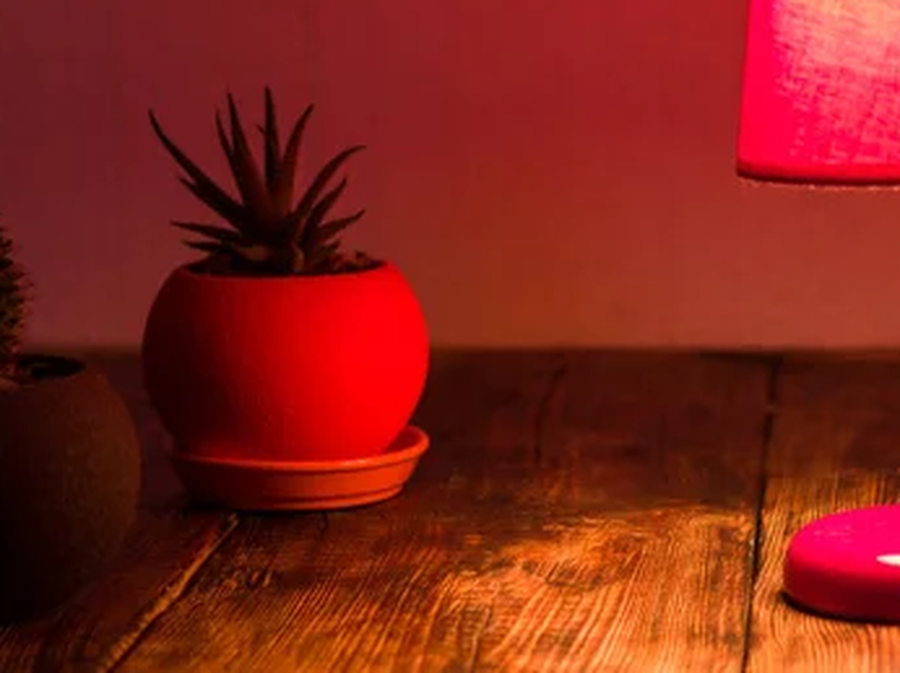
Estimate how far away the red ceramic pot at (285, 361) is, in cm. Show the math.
Endpoints: (142, 361), (430, 361)
Physical size: about 11.7 cm
Apparent size = 430 - 142 = 288 px
Focal length: about 3860 px
Depth = focal length * physical size / apparent size = 3860 * 11.7 / 288 = 156.8 cm
